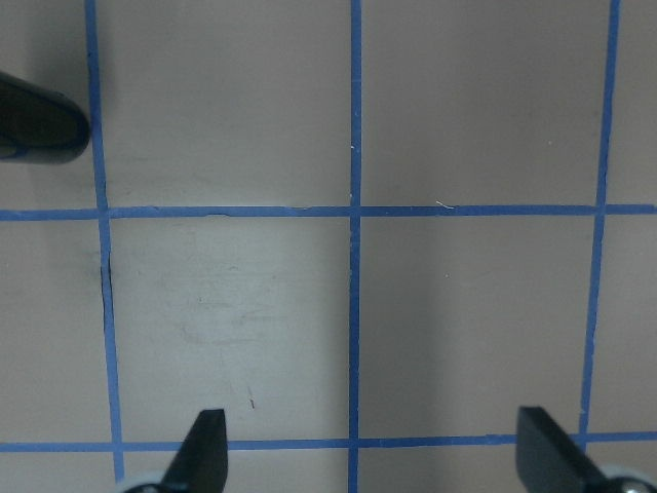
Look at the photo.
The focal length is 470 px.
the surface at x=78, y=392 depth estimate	474 millimeters
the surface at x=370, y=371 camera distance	481 millimeters
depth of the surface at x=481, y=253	468 millimeters
